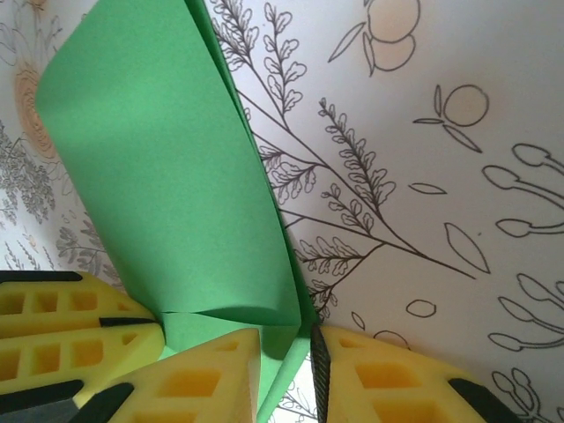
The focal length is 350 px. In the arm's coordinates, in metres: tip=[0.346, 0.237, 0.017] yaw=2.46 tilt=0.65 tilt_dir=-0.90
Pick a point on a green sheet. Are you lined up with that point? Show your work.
Green sheet: at (139, 115)
Where the gripper would land if it went straight down: (297, 334)
Offset right in the picture ≈ -0.054 m
Offset up in the picture ≈ 0.059 m
Picture right, in the arm's axes = (cos(yaw), sin(yaw)) = (cos(2.46), sin(2.46)) = (-0.777, 0.630)
Picture up, in the arm's axes = (-sin(yaw), cos(yaw)) = (-0.630, -0.777)
Move = offset right × picture right + offset up × picture up = -0.054 × (-0.777, 0.630) + 0.059 × (-0.630, -0.777) = (0.005, -0.080) m
Goal = tip + move = (0.346, 0.237) + (0.005, -0.080) = (0.351, 0.157) m
Length of the move = √(0.005² + (-0.080)²) = 0.080 m
Lined up (within 0.02 m)? 0.080 ≥ 0.02, so no
